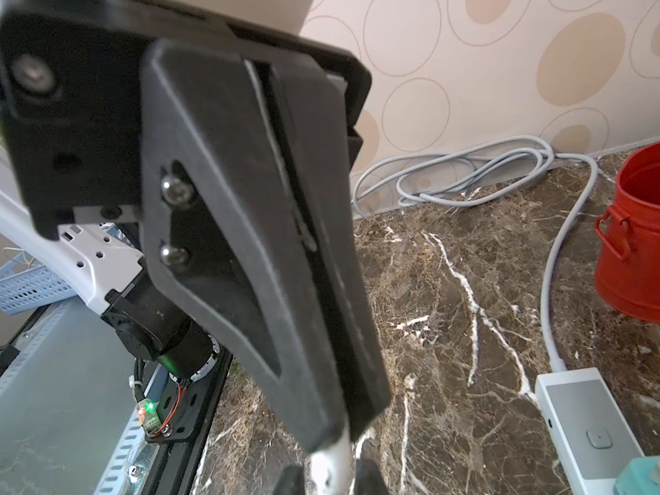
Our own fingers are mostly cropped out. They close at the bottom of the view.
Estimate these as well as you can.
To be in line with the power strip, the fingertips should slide 0.183 meters to the right.
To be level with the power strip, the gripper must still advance 0.104 meters.
